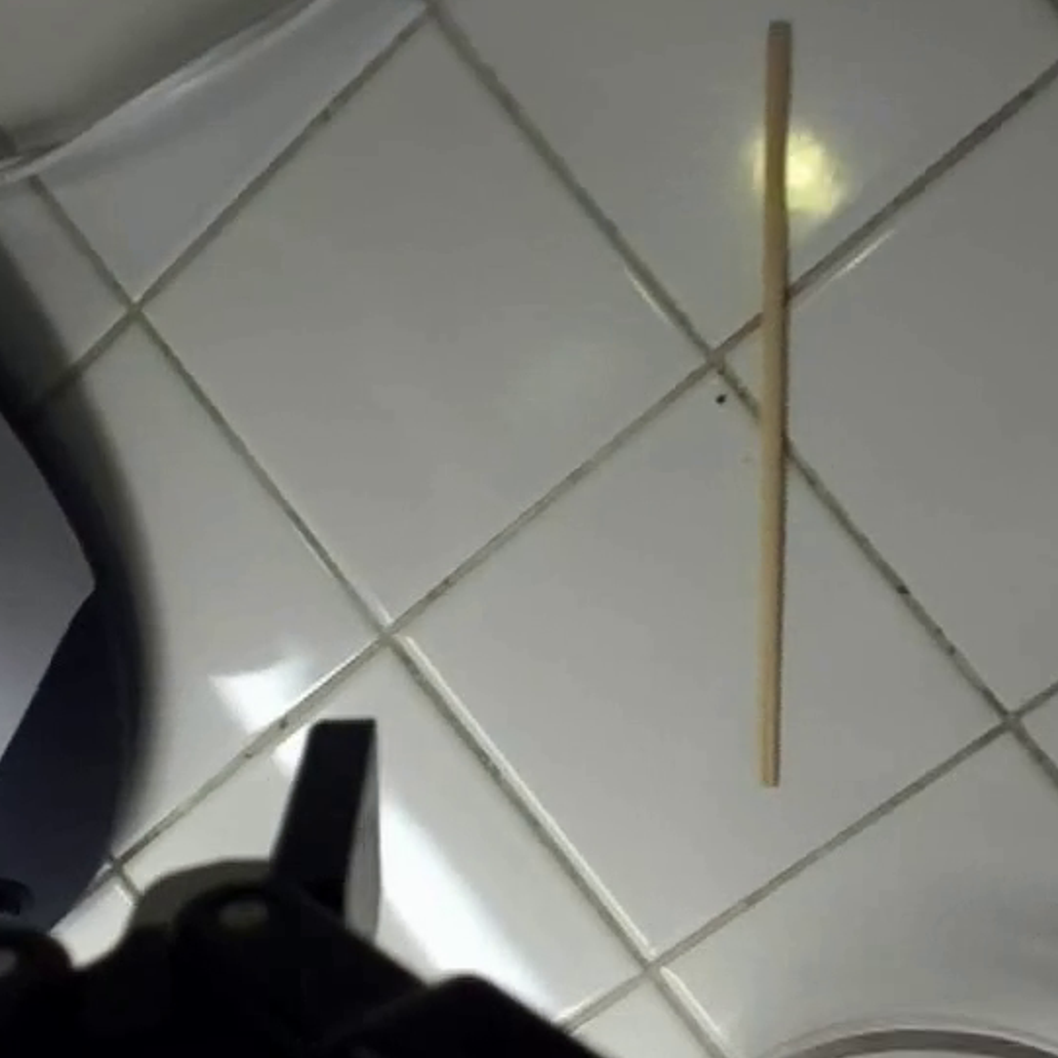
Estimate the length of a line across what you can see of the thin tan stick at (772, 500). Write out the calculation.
True span: about 18.1 cm
Opposite edges: (770, 787), (778, 22)
Span in the image = sqrt((778 - 770)^2 + (787 - 22)^2) = 765 px
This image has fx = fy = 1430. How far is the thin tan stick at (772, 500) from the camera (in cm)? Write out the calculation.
Depth = focal length * true span / span in the image = 1430 * 18.1 / 765 = 33.8 cm
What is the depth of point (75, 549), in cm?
37.8
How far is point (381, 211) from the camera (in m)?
0.364
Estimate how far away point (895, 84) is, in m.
0.324
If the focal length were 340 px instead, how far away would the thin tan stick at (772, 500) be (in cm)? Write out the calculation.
Depth = focal length * true span / span in the image = 340 * 18.1 / 765 = 8.0 cm
